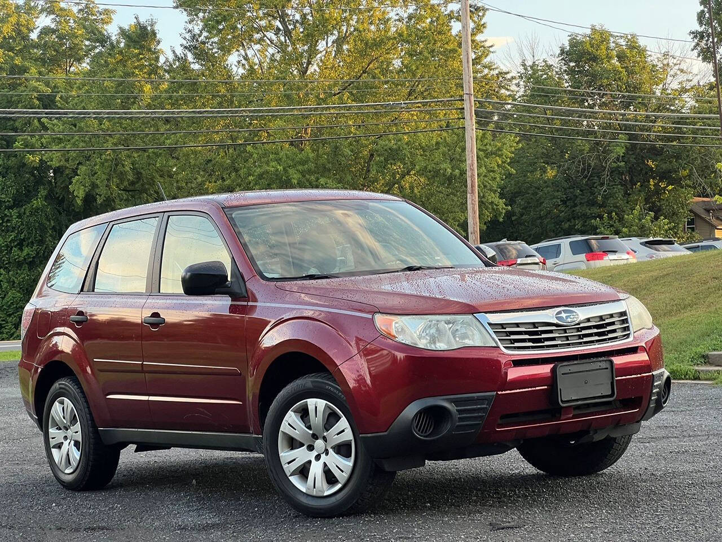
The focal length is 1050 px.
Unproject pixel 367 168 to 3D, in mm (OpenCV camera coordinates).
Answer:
(278, -4394, 44906)

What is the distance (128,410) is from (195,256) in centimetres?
111

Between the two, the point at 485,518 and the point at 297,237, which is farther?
the point at 297,237

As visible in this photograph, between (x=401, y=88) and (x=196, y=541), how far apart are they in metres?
40.4

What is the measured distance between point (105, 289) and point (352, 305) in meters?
2.49

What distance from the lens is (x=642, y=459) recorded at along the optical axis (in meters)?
6.88

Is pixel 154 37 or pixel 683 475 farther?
pixel 154 37

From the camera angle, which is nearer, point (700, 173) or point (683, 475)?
point (683, 475)

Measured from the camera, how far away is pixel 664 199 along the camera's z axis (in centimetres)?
5434

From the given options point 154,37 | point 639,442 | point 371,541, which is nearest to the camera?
point 371,541

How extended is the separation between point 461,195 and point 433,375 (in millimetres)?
39507

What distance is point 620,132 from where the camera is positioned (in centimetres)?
4912

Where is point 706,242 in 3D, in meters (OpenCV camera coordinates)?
(12.82, -1.06, 38.81)

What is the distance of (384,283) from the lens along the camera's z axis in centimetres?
553

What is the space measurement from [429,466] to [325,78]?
3824 cm

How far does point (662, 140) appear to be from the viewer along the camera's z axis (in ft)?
174

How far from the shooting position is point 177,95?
1743 inches

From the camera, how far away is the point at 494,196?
4538cm

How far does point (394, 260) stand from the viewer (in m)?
6.21

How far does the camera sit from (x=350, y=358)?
514 cm

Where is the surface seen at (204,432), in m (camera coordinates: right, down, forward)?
(-0.92, 0.94, 6.12)

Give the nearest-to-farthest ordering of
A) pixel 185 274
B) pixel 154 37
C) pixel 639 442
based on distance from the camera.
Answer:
pixel 185 274, pixel 639 442, pixel 154 37

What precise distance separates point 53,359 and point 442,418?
11.1ft
